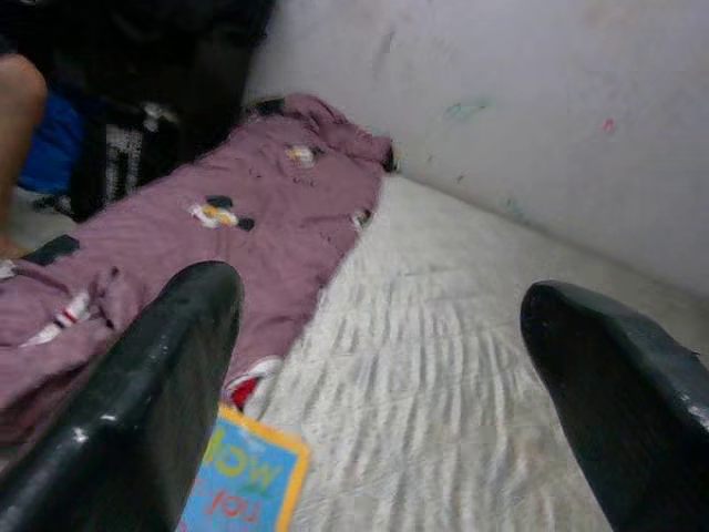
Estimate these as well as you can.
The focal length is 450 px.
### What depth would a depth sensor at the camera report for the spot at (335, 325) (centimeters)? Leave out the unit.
73.9

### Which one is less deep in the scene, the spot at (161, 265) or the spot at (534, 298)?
spot at (534, 298)

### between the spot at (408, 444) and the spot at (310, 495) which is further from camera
spot at (408, 444)

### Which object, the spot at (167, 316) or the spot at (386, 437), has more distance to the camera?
spot at (386, 437)

